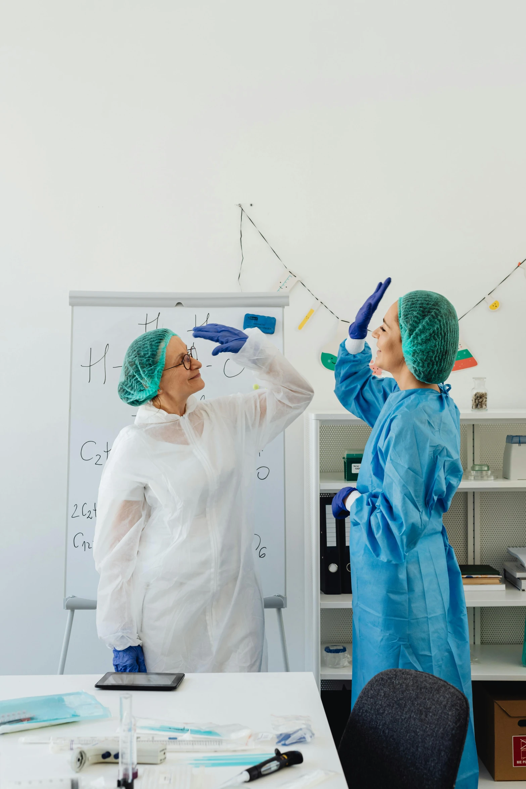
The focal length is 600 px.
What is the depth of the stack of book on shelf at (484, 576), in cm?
242.8
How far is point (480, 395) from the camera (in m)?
2.578
